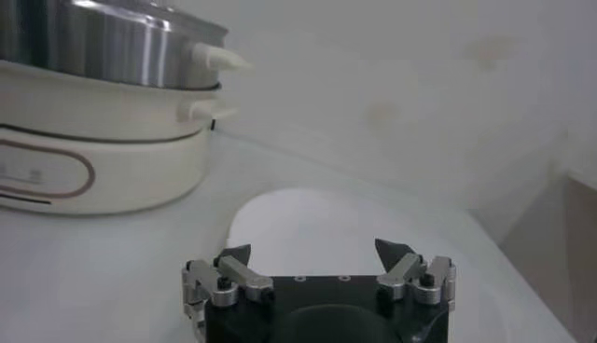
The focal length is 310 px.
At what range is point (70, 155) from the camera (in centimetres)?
28.7

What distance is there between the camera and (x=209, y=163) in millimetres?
544

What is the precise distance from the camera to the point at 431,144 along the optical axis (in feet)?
2.123

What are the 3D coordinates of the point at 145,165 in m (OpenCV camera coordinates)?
(-0.169, -0.013, 0.332)

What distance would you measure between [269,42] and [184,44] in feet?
1.197

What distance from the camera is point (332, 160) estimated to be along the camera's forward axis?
694mm

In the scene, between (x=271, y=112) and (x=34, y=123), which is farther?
(x=271, y=112)

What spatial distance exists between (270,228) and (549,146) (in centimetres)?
59.5

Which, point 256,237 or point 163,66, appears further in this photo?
point 256,237

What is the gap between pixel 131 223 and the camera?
0.344m

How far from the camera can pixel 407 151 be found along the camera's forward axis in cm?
66.1

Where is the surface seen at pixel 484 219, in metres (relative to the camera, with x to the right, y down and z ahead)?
(0.412, 0.095, 0.684)

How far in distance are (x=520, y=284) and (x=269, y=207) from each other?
15.12 inches

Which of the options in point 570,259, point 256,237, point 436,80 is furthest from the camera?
point 570,259

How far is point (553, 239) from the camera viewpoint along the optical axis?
2.189 feet

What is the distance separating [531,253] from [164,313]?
770 mm

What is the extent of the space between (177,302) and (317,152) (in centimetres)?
48.2

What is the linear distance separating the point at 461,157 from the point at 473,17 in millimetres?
267

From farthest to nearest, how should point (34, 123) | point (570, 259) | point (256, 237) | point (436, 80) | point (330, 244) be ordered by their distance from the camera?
1. point (570, 259)
2. point (436, 80)
3. point (330, 244)
4. point (256, 237)
5. point (34, 123)

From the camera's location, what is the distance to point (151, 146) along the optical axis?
1.084 ft

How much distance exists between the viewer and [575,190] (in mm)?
628

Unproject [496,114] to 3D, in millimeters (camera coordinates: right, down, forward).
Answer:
(390, -125, 606)

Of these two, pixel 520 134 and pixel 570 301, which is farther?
pixel 570 301
